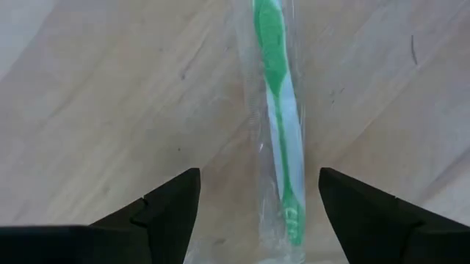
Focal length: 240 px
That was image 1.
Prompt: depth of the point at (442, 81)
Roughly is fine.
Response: 11 centimetres

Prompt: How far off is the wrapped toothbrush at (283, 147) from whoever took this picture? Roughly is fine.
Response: 12 centimetres

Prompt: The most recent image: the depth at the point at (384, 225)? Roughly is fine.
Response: 7 centimetres

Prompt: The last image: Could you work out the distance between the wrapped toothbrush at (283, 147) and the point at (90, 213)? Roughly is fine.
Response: 10 centimetres

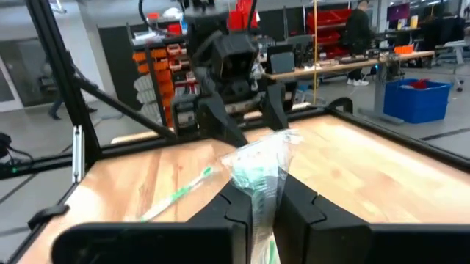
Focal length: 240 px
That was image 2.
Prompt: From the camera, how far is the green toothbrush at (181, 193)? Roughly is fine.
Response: 45 centimetres

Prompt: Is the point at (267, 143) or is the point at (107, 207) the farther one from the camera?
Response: the point at (107, 207)

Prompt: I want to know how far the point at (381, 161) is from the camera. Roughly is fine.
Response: 46 centimetres

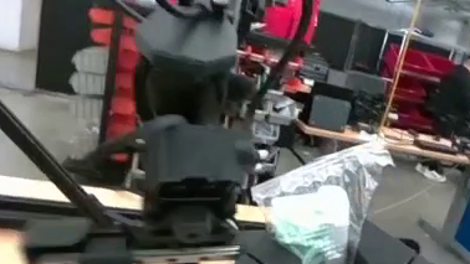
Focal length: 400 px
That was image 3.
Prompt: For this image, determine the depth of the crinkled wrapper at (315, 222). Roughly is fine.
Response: 8 centimetres

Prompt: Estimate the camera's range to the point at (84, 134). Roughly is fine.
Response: 273 centimetres

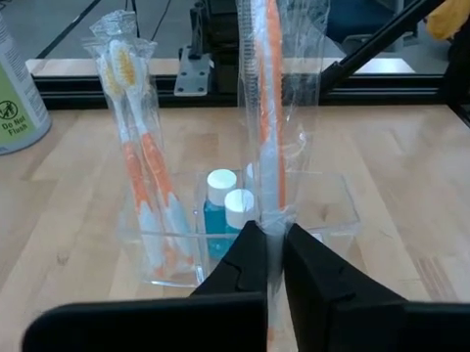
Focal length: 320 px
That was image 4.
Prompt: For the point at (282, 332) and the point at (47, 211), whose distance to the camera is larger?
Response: the point at (47, 211)

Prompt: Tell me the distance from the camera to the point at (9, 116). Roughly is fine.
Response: 39 centimetres

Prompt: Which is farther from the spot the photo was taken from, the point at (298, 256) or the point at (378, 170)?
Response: the point at (378, 170)

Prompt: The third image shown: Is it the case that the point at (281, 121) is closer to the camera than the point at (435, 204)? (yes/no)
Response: yes

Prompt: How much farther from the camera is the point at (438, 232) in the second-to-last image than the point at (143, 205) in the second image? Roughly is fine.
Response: 253 centimetres

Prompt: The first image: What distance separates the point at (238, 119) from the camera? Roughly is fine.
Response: 11 centimetres

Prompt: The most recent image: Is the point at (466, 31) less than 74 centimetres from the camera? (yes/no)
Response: yes

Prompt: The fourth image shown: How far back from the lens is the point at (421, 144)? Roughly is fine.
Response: 43 centimetres

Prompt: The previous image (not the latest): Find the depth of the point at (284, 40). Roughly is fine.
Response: 218 centimetres

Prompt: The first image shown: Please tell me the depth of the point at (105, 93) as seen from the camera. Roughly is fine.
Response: 11 centimetres

